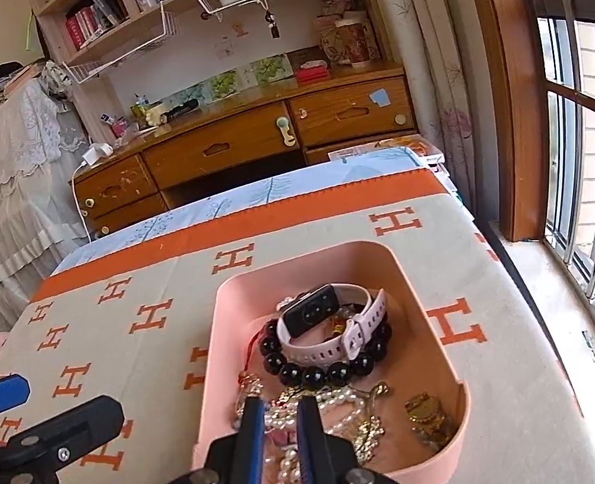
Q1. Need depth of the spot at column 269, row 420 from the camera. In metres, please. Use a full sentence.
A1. Measured from the camera, the spot at column 269, row 420 is 0.184 m away.

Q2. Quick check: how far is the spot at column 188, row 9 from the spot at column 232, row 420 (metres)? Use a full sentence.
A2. The spot at column 232, row 420 lies at a distance from the spot at column 188, row 9 of about 1.578 m.

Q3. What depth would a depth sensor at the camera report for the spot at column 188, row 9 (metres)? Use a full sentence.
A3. The depth of the spot at column 188, row 9 is 1.253 m.

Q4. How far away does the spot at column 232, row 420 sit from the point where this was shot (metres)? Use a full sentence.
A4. The distance from the camera to the spot at column 232, row 420 comes out to 0.196 m.

